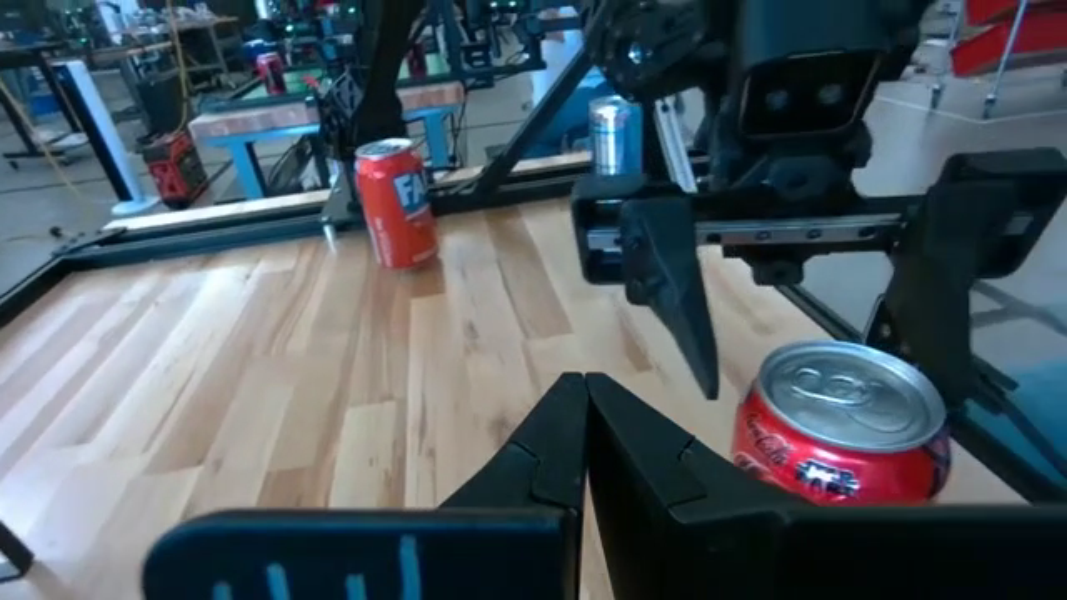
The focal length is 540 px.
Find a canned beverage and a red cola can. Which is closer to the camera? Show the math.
Canned beverage: at (390, 174), depth ~ 50.7 cm
Red cola can: at (839, 424), depth ~ 16.4 cm
Compare the depths: 16.4 < 50.7
Closer: red cola can
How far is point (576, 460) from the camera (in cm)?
6.9
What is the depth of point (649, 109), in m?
0.650
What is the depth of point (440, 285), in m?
0.527
